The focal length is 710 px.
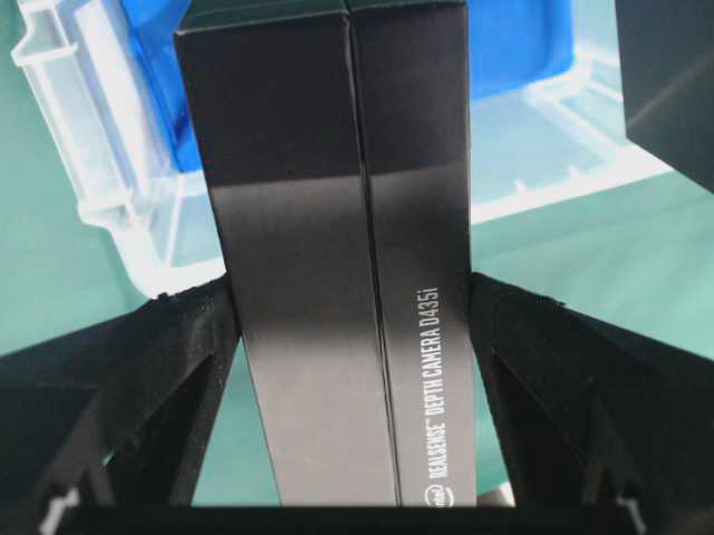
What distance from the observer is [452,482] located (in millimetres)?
178

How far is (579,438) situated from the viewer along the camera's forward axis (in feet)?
0.31

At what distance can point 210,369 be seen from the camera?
0.467 ft

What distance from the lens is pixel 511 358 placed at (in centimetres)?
12.7

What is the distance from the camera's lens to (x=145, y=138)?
397 mm

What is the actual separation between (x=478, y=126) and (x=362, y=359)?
32.5 cm

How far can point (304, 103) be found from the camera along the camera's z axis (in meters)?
0.13

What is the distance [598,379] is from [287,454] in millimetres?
96

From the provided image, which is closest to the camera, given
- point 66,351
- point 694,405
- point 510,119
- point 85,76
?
point 694,405

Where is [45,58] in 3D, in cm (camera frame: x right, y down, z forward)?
(-12.9, -8.8, 30.4)

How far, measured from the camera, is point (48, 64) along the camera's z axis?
1.002 ft

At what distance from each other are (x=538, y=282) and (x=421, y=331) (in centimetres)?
45.6

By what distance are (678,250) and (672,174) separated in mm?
73

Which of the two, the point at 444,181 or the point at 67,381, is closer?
the point at 67,381

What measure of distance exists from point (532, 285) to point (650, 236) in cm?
10.8

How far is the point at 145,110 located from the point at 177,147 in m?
0.05

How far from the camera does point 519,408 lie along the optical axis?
5.27 inches

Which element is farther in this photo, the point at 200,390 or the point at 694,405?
the point at 200,390

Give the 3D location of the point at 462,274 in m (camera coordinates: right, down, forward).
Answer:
(0.025, 0.003, 0.151)

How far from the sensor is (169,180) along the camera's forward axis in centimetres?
43.7

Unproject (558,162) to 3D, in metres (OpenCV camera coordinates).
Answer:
(0.119, -0.056, 0.397)

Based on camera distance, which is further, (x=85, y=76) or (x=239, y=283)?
(x=85, y=76)

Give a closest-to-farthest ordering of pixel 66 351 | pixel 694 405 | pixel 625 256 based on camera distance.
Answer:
pixel 694 405 < pixel 66 351 < pixel 625 256
